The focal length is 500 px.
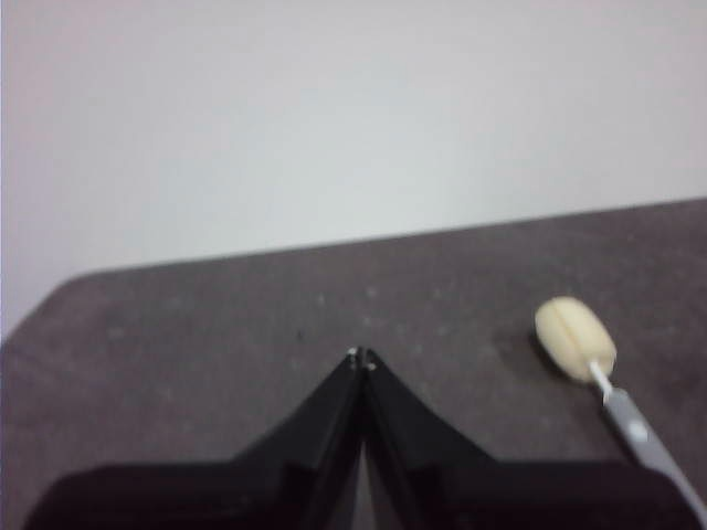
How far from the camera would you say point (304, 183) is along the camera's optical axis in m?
0.77

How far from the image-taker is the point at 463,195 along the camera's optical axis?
80.8cm

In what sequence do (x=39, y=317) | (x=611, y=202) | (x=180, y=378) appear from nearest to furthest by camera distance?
(x=180, y=378) < (x=39, y=317) < (x=611, y=202)

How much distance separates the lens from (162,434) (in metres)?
0.42

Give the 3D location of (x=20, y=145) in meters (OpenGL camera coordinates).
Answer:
(-0.467, 0.165, -0.688)

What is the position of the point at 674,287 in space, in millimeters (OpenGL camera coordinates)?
(369, -26, -595)

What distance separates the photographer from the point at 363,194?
0.78m

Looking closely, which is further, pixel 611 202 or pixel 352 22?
pixel 611 202

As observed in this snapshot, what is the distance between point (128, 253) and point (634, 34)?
821 mm

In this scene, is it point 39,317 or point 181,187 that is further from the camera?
point 181,187

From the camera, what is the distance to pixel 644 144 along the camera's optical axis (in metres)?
0.81

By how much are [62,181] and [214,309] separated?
1.020 ft

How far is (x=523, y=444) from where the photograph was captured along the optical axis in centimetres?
37.9

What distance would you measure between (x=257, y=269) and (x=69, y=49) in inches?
14.72

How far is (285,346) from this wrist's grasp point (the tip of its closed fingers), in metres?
0.41

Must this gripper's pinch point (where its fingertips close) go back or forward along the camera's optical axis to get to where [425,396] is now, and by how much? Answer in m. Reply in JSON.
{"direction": "forward", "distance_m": 0.306}

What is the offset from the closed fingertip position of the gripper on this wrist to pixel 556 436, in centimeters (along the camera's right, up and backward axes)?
(14.8, -10.3, -25.1)

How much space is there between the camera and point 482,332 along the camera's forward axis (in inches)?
20.91

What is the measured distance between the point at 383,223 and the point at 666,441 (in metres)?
0.52

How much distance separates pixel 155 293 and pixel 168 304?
4.7 centimetres

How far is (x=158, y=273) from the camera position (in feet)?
2.47

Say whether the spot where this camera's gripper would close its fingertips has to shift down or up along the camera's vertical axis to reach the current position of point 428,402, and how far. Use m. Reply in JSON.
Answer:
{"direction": "down", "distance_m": 0.091}

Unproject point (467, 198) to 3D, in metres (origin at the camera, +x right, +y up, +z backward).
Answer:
(0.171, 0.110, -0.811)

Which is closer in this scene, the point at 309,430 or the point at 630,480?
the point at 630,480

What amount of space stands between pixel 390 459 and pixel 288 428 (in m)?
0.02

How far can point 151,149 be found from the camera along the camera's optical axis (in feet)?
2.34

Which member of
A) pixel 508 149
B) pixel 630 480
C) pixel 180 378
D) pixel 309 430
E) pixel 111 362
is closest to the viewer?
pixel 630 480
